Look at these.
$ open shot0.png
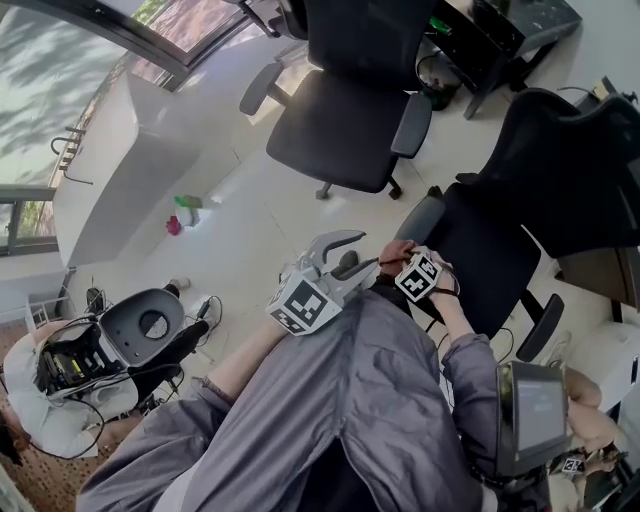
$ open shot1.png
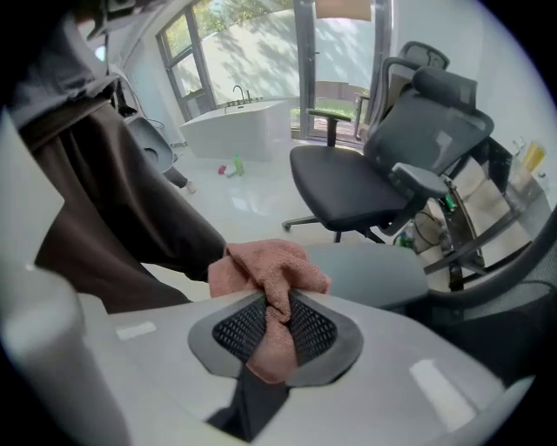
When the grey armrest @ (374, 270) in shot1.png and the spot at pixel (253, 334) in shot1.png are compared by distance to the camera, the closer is the spot at pixel (253, 334) in shot1.png.
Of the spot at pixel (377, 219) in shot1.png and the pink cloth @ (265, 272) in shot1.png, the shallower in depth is the pink cloth @ (265, 272) in shot1.png.
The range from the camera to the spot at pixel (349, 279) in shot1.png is 12.7 cm.
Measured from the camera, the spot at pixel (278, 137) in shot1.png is 143.7 cm away.
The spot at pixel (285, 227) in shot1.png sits 88.8 cm from the camera.
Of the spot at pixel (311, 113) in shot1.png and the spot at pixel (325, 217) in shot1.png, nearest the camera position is the spot at pixel (325, 217) in shot1.png.
